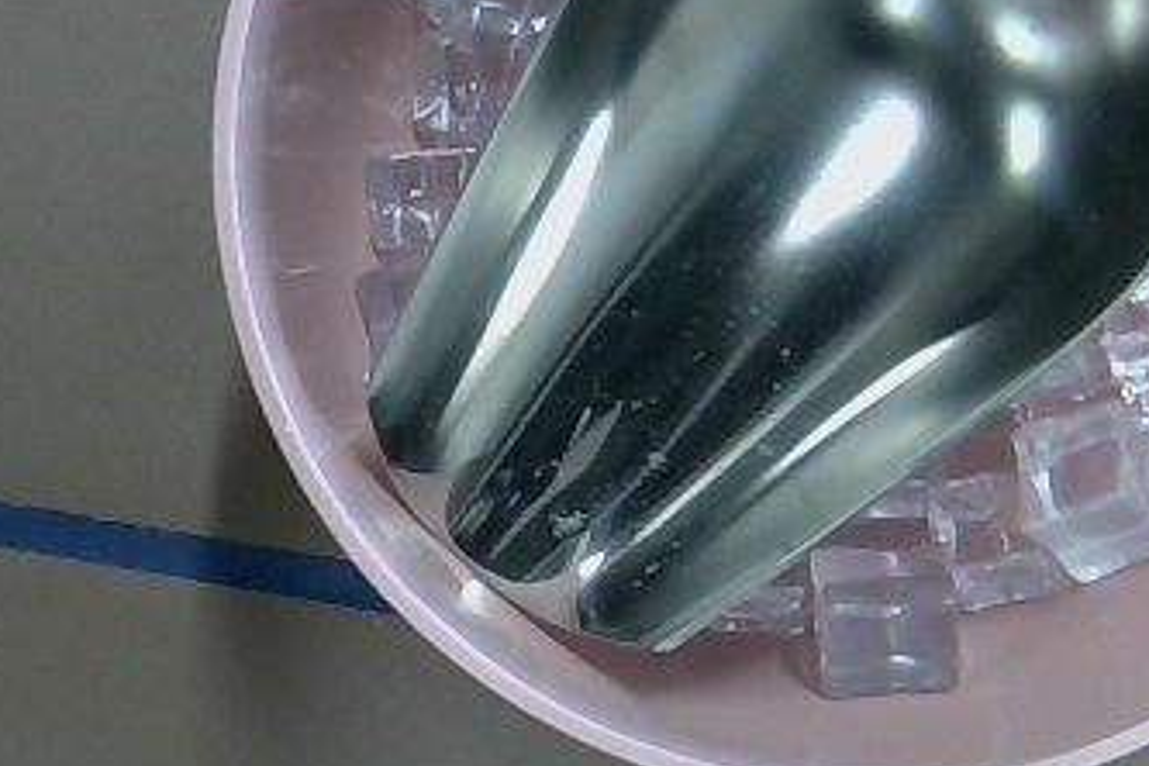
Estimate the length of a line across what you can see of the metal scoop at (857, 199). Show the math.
Real span ≈ 9.7 cm
Edges: (560, 21), (1080, 333)
Apparent span = √((1080 − 560)² + (333 − 21)²) = 606 px
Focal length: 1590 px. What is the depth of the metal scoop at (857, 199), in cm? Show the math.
Distance from the camera = focal length × real span ÷ apparent span = 1590 × 9.7 ÷ 606 = 25.5 cm
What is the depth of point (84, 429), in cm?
34.5
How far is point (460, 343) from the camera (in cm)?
27.3
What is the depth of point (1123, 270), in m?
0.248
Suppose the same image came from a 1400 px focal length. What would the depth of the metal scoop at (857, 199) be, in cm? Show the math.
Distance from the camera = focal length × real span ÷ apparent span = 1400 × 9.7 ÷ 606 = 22.4 cm
